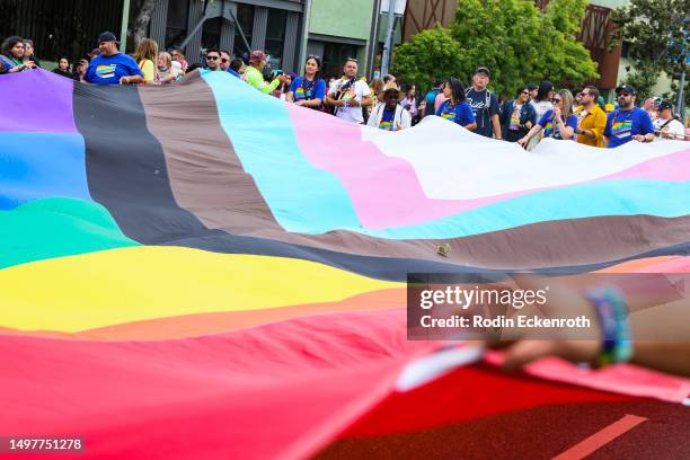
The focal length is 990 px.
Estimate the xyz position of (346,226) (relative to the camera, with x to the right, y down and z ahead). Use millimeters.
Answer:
(10, -24, 5945)

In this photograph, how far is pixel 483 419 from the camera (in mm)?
5465

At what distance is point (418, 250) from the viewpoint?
17.7ft

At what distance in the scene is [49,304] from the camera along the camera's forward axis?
3.87m

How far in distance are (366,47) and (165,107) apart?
82.5 feet

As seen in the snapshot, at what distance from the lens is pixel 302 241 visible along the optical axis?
17.0ft

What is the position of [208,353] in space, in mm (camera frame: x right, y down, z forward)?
(-478, 431, 3451)

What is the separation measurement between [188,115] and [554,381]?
4808 millimetres

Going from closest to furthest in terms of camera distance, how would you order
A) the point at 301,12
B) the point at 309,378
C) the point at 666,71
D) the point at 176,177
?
the point at 309,378 < the point at 176,177 < the point at 301,12 < the point at 666,71

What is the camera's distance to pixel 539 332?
3244 millimetres

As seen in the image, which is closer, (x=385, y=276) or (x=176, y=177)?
(x=385, y=276)

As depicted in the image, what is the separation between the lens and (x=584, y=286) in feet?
12.6

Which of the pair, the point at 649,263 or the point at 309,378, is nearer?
the point at 309,378

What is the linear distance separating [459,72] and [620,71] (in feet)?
59.8

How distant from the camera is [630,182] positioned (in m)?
7.14

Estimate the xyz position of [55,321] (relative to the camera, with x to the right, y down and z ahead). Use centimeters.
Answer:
(-107, 34, 365)

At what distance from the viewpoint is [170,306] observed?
3.91 m

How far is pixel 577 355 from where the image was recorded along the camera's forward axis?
3.21 metres

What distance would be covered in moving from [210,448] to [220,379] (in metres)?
0.34

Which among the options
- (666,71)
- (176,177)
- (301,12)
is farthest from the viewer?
(666,71)

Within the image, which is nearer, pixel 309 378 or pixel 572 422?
pixel 309 378

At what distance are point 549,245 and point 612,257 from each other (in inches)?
15.4

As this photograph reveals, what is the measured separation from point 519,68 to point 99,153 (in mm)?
30605
